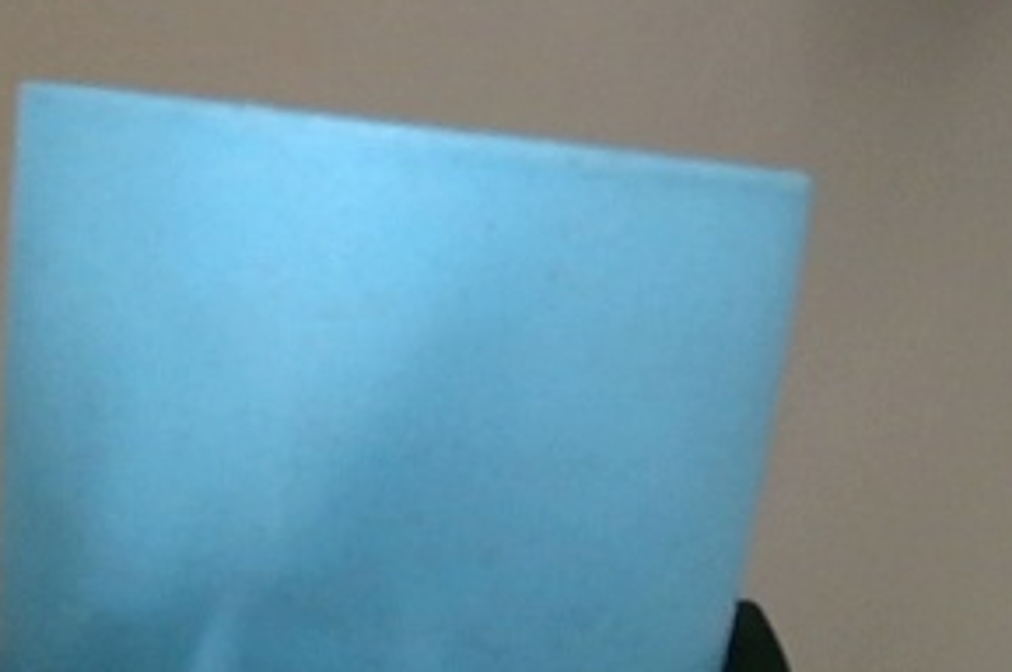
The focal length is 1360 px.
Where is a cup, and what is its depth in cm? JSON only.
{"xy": [390, 414], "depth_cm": 10.7}
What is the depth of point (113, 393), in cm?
11.2
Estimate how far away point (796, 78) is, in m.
0.427
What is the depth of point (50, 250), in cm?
11.6
